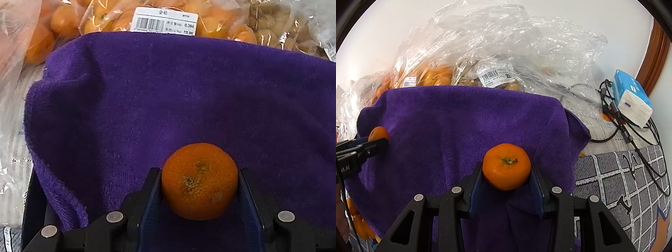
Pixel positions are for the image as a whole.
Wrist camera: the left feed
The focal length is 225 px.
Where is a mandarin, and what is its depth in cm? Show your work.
Location: (199, 181)
Endpoints: (161, 181), (237, 181)
Size in pixels = 237 - 161 = 76 px
Actual size ≈ 3.7 cm
Depth = focal length · actual size / size in pixels = 225 · 3.7 / 76 = 11.0 cm
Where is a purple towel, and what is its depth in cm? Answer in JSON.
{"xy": [204, 97], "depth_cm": 17.1}
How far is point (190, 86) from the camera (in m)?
0.170
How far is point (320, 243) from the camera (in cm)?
6.1
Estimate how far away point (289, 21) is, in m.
0.199
